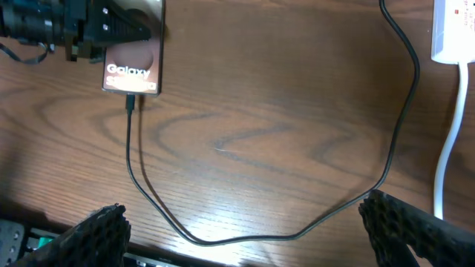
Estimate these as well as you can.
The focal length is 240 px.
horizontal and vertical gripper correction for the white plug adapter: Right: 27.5 cm, up: 4.1 cm.
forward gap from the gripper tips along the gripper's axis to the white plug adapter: 25.0 cm.
